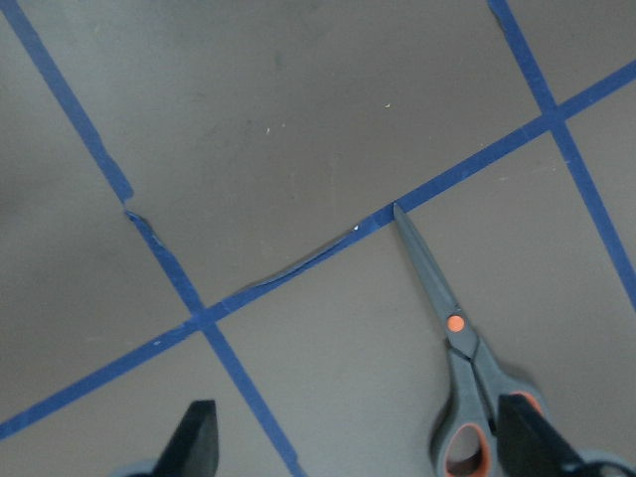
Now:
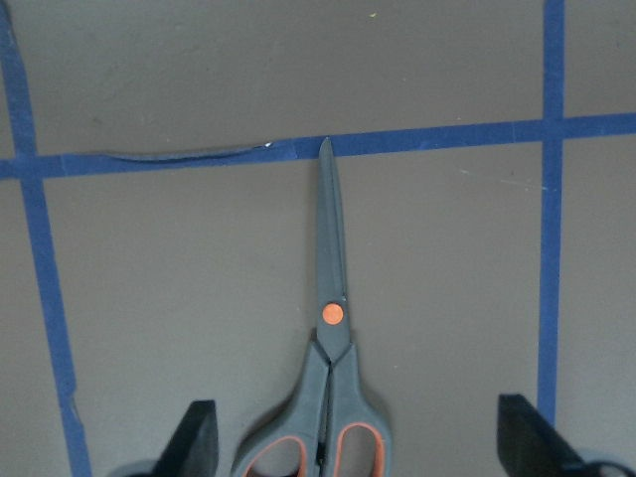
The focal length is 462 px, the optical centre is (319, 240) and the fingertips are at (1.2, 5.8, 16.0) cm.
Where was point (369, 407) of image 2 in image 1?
[513, 378]
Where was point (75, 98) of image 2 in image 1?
[214, 259]
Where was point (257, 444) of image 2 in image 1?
[444, 440]
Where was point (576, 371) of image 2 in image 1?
out of view
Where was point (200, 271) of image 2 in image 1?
[347, 336]
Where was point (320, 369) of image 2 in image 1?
[465, 367]
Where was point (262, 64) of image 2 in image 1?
[328, 176]
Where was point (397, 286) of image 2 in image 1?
[493, 282]
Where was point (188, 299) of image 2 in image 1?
[347, 359]
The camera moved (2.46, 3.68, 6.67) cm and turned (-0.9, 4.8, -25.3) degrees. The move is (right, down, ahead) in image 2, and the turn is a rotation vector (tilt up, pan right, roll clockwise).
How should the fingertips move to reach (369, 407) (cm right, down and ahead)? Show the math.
Match in image 1: (513, 378)
Lens distortion: small
With the camera's turn undone = (513, 378) rotated by (0.9, -4.8, 25.3) degrees = (397, 426)
Parallax in x = 397 − 369 = 28 px
Pixels from centre = 397 − 319 = 78 px
Depth = (focal length × move right − pixels from centre × move ahead) ÷ parallax = (462 × 2.46 − 78 × 6.67) ÷ 28 = (1136.52 − 520.26) ÷ 28 = 616.26 ÷ 28 = 22.0 cm
Right of the camera = (x − centre x) × depth ÷ focal length = (369 − 319) × 22.0 ÷ 462 = 2.4 cm
Down from the camera = (y − centre y) × depth ÷ focal length = (407 − 240) × 22.0 ÷ 462 = 8.0 cm
Offset = (right, down, depth) − fingertips = (2.4, 8.0, 22.0) − (1.2, 5.8, 16.0) = (1.2, 2.2, 6.0) cm
Would closing now pinch that exact spot? no
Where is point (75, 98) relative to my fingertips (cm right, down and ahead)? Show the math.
Match in image 1: (214, 259)
Lens distortion: small
With the camera's turn undone = (214, 259) rotated by (0.9, -4.8, 25.3) degrees = (177, 196)
Parallax in x = 177 − 75 = 102 px
Pixels from centre = 177 − 319 = -142 px
Depth = (focal length × move right − pixels from centre × move ahead) ÷ parallax = (462 × 2.46 − (-142) × 6.67) ÷ 102 = (1136.52 − (-947.14)) ÷ 102 = 2083.66 ÷ 102 = 20.4 cm
Right of the camera = (x − centre x) × depth ÷ focal length = (75 − 319) × 20.4 ÷ 462 = -10.8 cm
Down from the camera = (y − centre y) × depth ÷ focal length = (98 − 240) × 20.4 ÷ 462 = -6.3 cm
Offset = (right, down, depth) − fingertips = (-10.8, -6.3, 20.4) − (1.2, 5.8, 16.0) = (-12.0, -12.1, 4.4) cm
Would closing now pinch that exact spot? no
